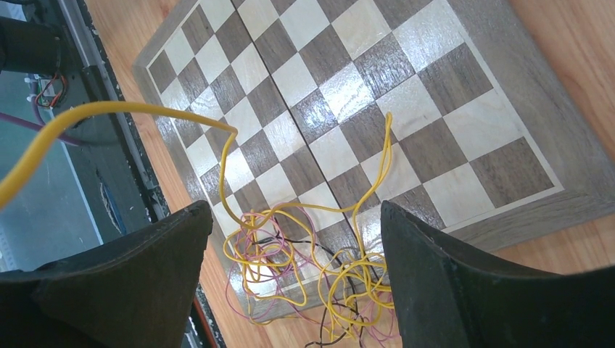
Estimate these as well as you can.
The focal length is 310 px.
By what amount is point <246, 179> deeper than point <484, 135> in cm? 9.0
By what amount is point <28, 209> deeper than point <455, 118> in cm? 36.6
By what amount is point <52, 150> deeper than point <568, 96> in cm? 31.8
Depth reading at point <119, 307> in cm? 7.7
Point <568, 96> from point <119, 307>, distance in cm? 20.9
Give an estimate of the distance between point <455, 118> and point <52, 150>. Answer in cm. 55.8
